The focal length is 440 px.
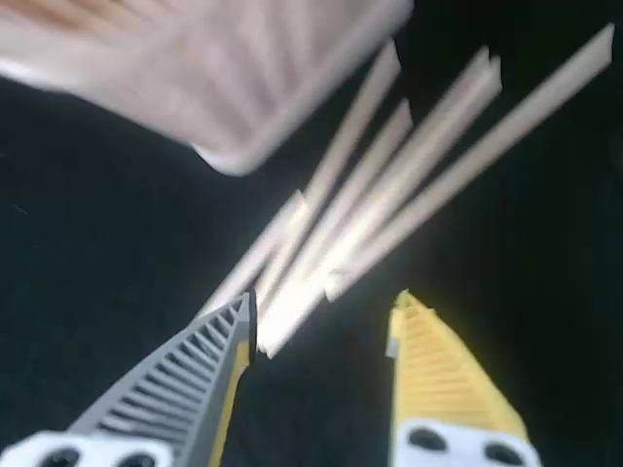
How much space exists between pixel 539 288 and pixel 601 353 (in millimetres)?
44

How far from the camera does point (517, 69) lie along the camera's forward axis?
217mm

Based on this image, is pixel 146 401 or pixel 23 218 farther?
pixel 23 218

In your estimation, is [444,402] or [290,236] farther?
[290,236]

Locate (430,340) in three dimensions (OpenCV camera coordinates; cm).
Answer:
(3.1, 2.7, 10.6)

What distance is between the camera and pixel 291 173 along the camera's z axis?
0.228 m

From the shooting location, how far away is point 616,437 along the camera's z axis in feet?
0.728

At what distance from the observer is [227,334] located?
0.358 feet

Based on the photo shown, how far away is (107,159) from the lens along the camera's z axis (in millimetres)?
237

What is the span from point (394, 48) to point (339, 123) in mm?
46

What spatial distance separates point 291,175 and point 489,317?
4.84 inches

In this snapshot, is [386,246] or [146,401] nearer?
[146,401]

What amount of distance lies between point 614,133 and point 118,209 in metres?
0.252

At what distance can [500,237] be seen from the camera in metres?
0.221

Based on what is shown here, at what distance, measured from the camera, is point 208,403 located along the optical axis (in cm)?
8.6

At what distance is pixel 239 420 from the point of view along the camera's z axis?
23.7 cm

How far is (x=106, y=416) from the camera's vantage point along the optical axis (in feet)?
0.258

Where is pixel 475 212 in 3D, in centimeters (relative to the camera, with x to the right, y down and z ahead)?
(8.8, -0.8, 22.2)

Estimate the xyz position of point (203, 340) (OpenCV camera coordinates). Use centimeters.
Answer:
(-2.3, 2.6, 10.4)

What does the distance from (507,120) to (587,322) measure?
107 mm

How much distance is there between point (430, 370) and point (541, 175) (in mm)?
163
